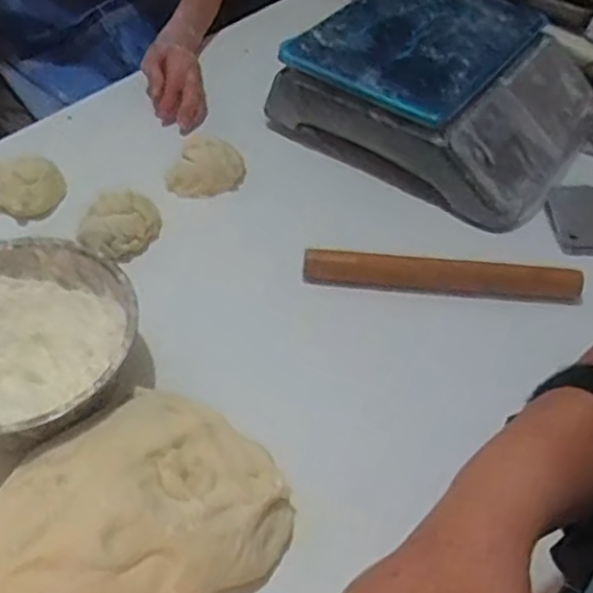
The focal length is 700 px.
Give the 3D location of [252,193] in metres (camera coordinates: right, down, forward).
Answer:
(-0.054, -0.129, 0.874)

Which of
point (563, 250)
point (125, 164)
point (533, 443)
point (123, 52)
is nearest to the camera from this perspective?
point (533, 443)

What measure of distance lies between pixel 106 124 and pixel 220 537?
60.9 centimetres

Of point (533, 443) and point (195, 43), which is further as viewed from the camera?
point (195, 43)

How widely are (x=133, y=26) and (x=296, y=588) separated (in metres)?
1.005

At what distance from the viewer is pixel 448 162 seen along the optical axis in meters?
0.784

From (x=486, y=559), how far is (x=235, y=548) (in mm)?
268

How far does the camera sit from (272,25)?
104.1 cm

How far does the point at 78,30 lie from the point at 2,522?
0.953 m

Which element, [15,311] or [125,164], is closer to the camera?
[15,311]

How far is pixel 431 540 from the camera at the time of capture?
1.011 feet

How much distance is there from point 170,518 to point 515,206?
52.6 centimetres

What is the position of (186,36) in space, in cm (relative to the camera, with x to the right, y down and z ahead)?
(-16.7, -39.4, 106.3)

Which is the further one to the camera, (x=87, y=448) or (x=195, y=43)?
(x=195, y=43)

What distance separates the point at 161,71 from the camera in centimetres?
93.4

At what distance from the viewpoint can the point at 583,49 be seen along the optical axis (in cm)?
96.2

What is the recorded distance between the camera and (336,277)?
0.747 meters

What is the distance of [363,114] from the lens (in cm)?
82.6

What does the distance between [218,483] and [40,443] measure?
0.147 metres

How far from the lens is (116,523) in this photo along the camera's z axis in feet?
1.621

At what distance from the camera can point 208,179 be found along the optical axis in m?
0.834

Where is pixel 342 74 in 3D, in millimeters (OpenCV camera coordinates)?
(54, -265, 831)

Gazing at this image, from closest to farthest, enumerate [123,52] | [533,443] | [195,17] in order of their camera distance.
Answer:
[533,443] → [195,17] → [123,52]
